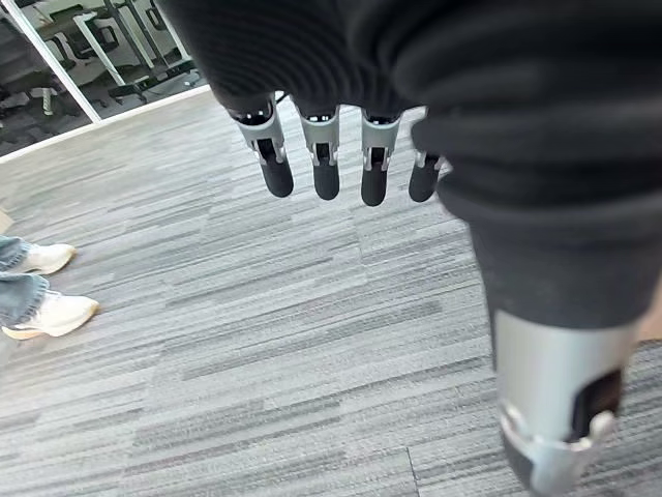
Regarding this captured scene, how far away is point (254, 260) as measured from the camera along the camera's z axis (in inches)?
29.99

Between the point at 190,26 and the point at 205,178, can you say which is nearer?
the point at 190,26

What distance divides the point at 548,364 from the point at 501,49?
5.5 cm

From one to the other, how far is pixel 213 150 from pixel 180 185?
9.35 inches

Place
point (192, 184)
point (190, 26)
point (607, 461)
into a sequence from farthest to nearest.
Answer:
point (192, 184), point (607, 461), point (190, 26)

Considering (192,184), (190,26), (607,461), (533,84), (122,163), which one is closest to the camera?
(533,84)

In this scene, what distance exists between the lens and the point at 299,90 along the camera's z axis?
0.081 meters

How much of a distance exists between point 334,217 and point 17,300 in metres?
0.758

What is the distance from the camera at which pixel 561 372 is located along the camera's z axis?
0.201ft

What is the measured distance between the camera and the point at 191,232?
2.997ft

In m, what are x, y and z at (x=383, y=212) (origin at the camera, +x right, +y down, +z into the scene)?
(0.109, -0.129, 0.758)

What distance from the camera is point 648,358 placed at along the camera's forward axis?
1.357ft

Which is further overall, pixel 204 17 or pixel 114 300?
pixel 114 300

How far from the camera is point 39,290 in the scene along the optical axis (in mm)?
771

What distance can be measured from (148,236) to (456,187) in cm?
106.5

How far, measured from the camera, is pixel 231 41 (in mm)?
69

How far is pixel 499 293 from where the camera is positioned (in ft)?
0.211

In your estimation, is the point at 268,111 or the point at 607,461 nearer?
the point at 268,111

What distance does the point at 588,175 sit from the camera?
0.157 ft

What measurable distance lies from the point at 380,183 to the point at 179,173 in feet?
4.016

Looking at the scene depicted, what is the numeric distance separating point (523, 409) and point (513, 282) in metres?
0.029

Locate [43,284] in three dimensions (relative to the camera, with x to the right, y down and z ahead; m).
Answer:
(-0.705, 0.040, 0.787)

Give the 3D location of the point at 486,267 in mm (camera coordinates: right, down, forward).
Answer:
(30, 0, 65)
